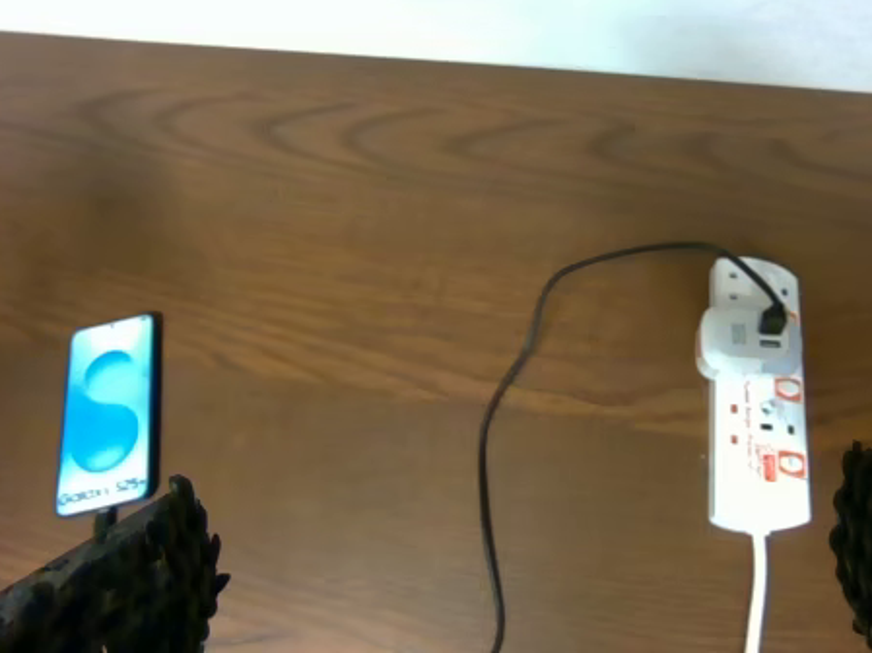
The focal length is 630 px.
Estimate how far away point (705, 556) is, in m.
0.440
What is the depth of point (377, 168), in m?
0.601
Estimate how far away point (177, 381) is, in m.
0.521
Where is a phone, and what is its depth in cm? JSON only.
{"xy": [111, 412], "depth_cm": 50.5}
